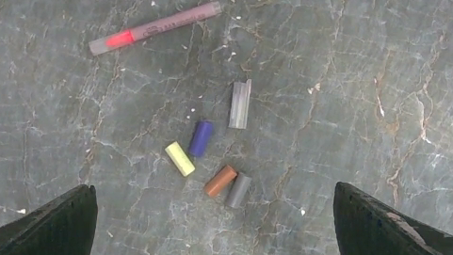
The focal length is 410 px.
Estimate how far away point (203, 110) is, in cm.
36.1
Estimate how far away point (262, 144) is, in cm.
35.8
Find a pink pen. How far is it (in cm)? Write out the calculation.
Position in the image: (156, 28)
Endpoints: (91, 49), (220, 6)
Apparent size = sqrt((220 - 91)^2 + (49 - 6)^2) = 136 px
Physical size ≈ 11.8 cm
Distance from the camera = focal length * physical size / apparent size = 410 * 11.8 / 136 = 35.6 cm
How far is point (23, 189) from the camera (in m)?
0.374
